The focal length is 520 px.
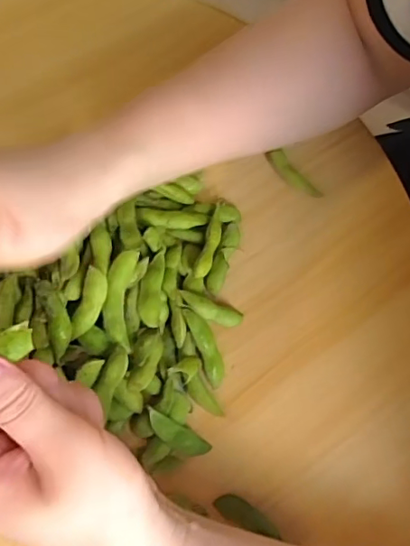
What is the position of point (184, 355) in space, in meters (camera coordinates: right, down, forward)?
(-0.012, 0.052, 0.360)

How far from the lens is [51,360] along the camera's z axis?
1.123ft

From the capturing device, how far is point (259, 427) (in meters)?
0.361

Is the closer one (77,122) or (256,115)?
(256,115)

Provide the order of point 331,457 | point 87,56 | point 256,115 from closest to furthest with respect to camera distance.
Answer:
point 256,115 → point 331,457 → point 87,56

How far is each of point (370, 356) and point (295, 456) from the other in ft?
0.269

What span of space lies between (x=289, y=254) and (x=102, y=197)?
0.161 meters

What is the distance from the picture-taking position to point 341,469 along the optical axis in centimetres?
35.4

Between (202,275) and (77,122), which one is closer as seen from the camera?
(202,275)

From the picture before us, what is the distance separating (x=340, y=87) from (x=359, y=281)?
0.137 meters

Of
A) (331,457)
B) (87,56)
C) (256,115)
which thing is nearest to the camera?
(256,115)

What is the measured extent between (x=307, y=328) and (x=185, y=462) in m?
0.117

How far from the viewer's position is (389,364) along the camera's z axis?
361 millimetres

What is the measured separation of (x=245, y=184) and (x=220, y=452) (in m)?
0.185

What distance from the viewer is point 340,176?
38.9cm

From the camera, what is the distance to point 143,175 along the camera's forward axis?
28.5 cm

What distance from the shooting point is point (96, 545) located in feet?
0.802

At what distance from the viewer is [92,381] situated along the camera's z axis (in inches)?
12.98

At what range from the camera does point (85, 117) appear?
0.418m

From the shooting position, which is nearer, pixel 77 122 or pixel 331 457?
pixel 331 457

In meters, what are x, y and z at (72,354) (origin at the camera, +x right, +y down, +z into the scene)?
(-0.082, 0.048, 0.348)

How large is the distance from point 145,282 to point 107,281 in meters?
0.028

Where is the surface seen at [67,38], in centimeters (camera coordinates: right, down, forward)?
(-11.3, -19.5, 41.9)
